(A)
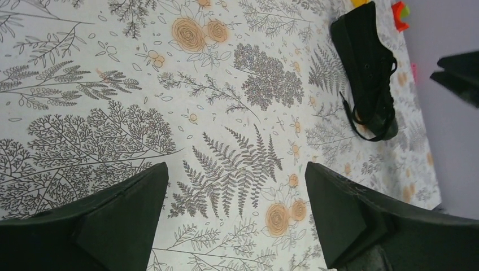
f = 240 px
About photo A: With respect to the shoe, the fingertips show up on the left side of the frame.
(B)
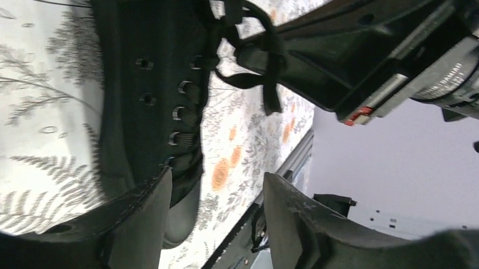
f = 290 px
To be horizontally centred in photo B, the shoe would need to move right.
